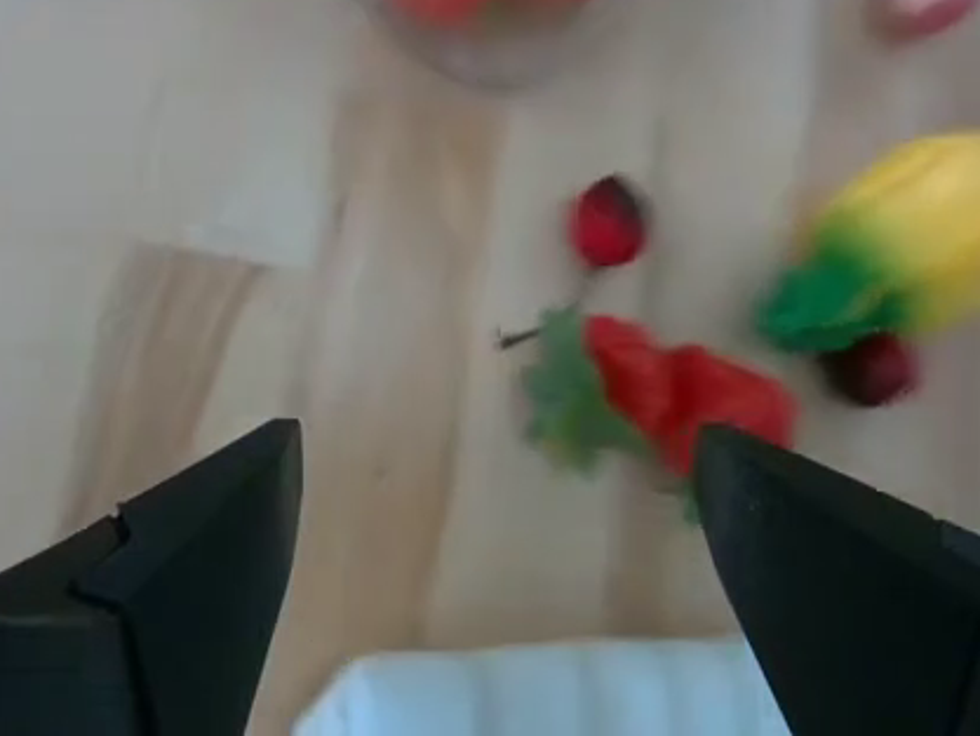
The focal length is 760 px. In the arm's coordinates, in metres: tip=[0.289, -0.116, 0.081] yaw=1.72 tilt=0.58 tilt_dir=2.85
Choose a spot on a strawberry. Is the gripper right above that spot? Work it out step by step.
Strawberry: pixel (689, 393)
Where the gripper would land: (385, 454)
Offset right in the image ≈ 0.071 m
Offset up in the image ≈ 0.014 m
Image right, in the arm's axes = (cos(yaw), sin(yaw)) = (cos(1.72), sin(1.72)) = (-0.149, 0.989)
Image up, in the arm's axes = (-sin(yaw), cos(yaw)) = (-0.989, -0.149)
Move = offset right × image right + offset up × image up = 0.071 × (-0.149, 0.989) + 0.014 × (-0.989, -0.149) = (-0.024, 0.068) m
New position = tip + move = (0.289, -0.116) + (-0.024, 0.068) = (0.265, -0.048) m
Length of the move = √((-0.024)² + 0.068²) = 0.072 m
Lined up (within 0.02 m)? 0.072 ≥ 0.02, so no
